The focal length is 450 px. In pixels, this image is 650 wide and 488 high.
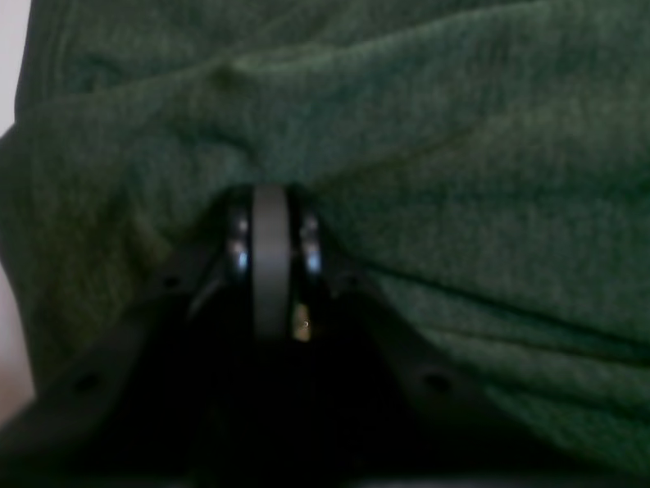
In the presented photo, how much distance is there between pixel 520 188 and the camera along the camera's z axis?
12.4cm

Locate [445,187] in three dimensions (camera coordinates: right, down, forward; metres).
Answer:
(0.032, -0.016, 0.127)

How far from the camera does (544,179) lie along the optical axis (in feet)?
0.402

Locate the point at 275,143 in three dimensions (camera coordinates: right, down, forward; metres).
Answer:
(-0.015, -0.030, 0.132)

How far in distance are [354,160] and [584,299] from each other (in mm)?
70

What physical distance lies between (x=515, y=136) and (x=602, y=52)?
0.033 meters

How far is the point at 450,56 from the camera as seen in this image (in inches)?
5.16

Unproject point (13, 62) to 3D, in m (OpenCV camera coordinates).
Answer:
(-0.143, -0.084, 0.186)

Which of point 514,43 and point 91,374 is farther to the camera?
point 514,43

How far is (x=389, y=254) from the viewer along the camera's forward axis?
131 mm

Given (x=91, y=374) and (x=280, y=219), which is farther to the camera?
(x=280, y=219)

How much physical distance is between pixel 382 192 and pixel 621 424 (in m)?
0.085

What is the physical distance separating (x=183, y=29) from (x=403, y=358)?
14.0cm

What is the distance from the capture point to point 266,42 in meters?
0.148

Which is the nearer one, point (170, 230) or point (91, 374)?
point (91, 374)

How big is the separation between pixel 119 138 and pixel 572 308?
141mm

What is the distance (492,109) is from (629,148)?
0.033 m

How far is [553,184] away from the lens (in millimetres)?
123

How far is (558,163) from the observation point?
0.121 m

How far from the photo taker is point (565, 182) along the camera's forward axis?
12.2 centimetres

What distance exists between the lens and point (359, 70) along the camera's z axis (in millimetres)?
131
